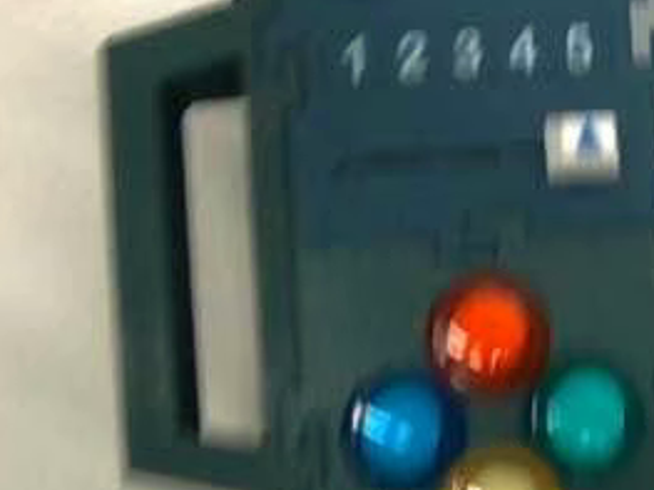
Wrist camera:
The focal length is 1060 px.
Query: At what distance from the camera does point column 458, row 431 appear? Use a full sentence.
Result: The estimated depth of point column 458, row 431 from the camera is 27.1 cm.
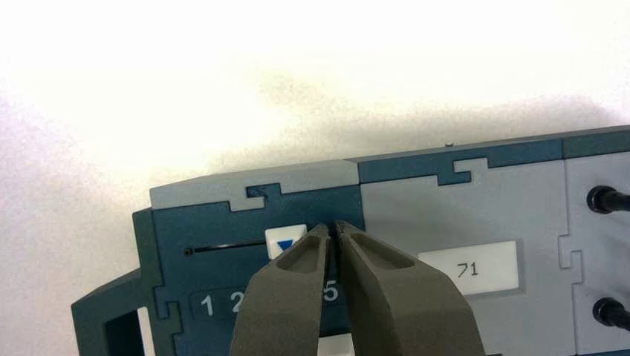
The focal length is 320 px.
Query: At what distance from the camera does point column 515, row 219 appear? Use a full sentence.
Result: The estimated depth of point column 515, row 219 from the camera is 15.4 cm.
